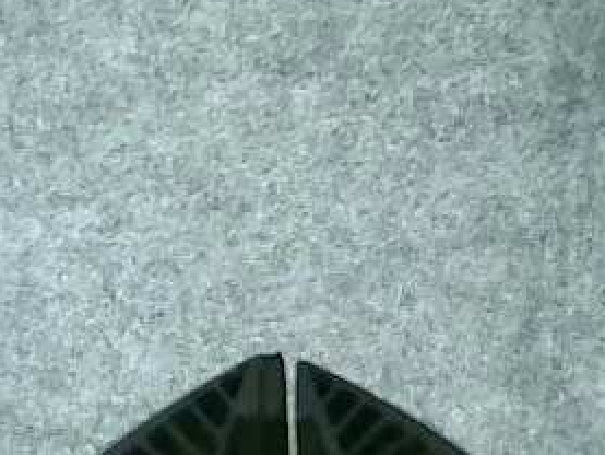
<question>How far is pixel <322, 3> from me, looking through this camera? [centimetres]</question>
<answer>22.8</answer>
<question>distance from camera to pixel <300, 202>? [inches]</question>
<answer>9.2</answer>
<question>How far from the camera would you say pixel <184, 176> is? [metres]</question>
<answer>0.244</answer>
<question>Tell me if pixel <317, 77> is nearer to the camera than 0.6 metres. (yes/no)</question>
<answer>yes</answer>
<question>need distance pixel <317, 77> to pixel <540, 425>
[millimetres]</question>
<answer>94</answer>
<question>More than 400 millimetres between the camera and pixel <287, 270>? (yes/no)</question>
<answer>no</answer>
